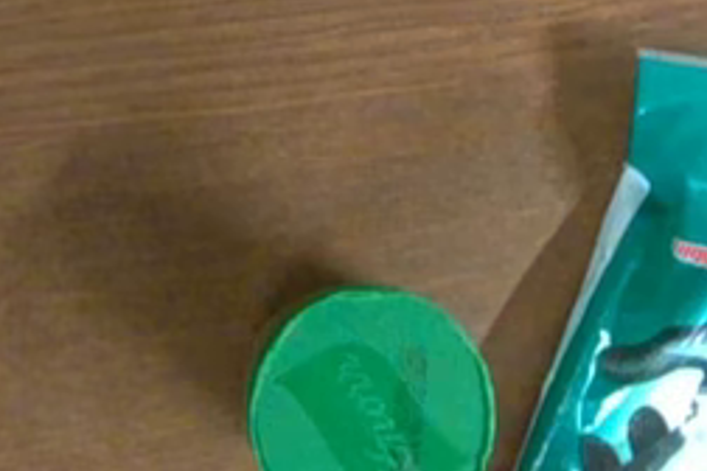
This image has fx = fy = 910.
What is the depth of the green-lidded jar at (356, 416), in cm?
24.6
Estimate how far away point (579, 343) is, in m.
0.322
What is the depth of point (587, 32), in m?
0.357
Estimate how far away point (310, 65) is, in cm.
34.3
